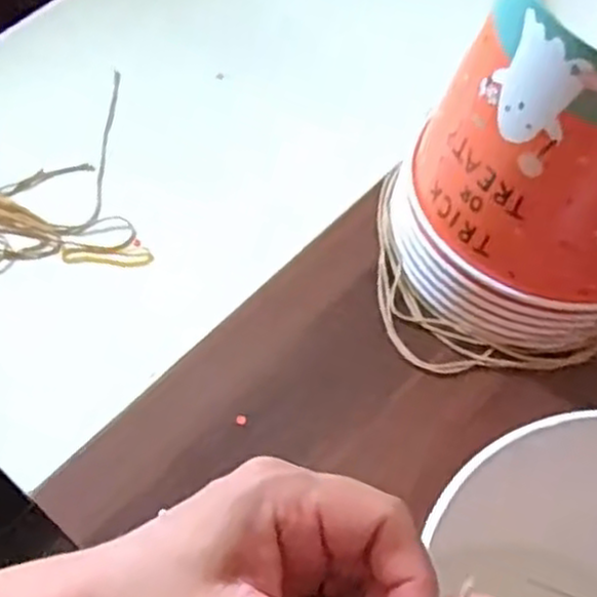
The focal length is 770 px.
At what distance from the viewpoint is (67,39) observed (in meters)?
0.582

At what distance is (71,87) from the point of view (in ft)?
1.929

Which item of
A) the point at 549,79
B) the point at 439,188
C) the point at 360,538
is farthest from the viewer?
the point at 439,188

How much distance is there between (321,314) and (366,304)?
0.028 meters

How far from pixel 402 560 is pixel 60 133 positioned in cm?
46.8

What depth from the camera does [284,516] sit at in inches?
8.71

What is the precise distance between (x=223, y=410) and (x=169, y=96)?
9.58 inches

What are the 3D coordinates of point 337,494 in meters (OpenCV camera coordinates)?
(0.011, 0.059, 0.226)

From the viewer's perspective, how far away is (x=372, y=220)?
1.646 ft

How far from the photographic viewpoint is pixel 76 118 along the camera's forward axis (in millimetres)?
592

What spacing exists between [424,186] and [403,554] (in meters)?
0.266

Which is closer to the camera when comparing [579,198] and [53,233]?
[579,198]

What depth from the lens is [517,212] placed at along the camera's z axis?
0.397 metres

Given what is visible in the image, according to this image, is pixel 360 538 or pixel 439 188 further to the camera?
pixel 439 188

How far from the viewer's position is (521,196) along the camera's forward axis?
15.38 inches

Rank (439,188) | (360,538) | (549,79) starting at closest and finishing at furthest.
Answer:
(360,538), (549,79), (439,188)

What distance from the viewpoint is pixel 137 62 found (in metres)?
0.556

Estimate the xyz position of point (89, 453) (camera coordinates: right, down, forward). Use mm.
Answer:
(-110, 82, 390)

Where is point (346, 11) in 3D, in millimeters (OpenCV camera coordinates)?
(32, -209, 606)

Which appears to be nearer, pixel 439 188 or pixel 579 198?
pixel 579 198

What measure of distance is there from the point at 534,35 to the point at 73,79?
0.362 m

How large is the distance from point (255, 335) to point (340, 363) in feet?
0.167

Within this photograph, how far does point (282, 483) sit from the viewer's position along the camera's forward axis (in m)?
0.227
